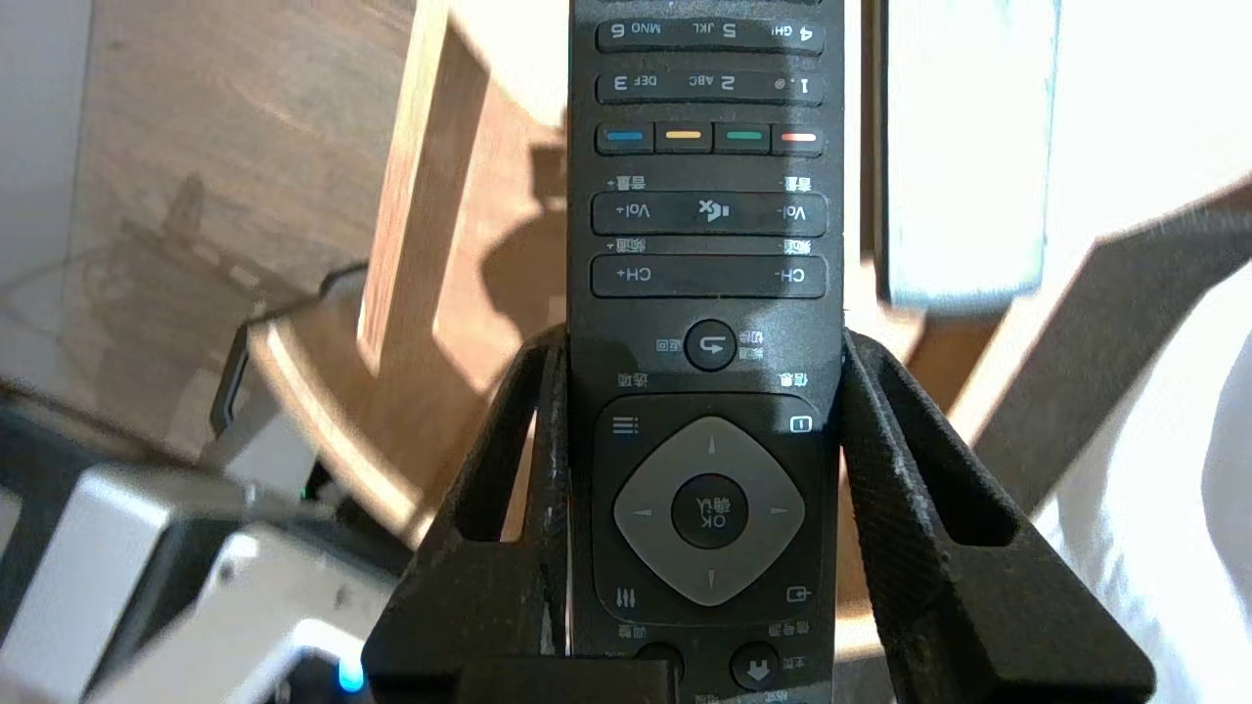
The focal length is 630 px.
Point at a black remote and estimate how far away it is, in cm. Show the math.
Position in the image: (706, 76)
Opposite edges: (570, 352), (841, 352)
Size in the image = 841 − 570 = 271 px
Physical size ≈ 3.7 cm
Depth = focal length × physical size / size in the image = 630 × 3.7 / 271 = 8.6 cm
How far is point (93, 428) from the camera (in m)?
0.384
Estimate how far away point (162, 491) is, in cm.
36.3
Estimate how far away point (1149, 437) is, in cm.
46.9
